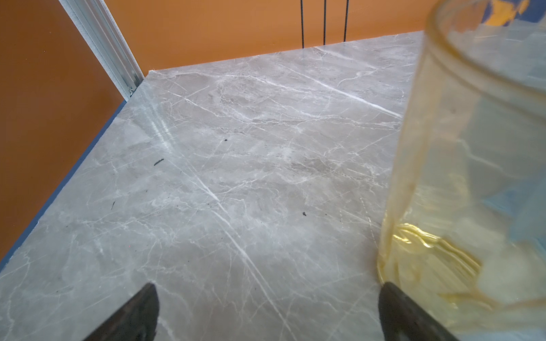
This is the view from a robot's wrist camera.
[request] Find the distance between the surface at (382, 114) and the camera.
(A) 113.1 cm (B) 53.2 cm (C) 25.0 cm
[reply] C
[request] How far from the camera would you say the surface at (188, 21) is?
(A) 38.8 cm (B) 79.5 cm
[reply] A
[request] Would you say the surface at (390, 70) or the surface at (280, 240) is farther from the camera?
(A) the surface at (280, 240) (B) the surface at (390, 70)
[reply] B
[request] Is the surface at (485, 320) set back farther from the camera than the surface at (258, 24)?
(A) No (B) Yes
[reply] A
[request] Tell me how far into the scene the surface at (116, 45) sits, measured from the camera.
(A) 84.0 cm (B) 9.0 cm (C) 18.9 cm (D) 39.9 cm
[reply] D
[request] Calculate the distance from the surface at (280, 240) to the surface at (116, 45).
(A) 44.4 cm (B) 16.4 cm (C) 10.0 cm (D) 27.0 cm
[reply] A
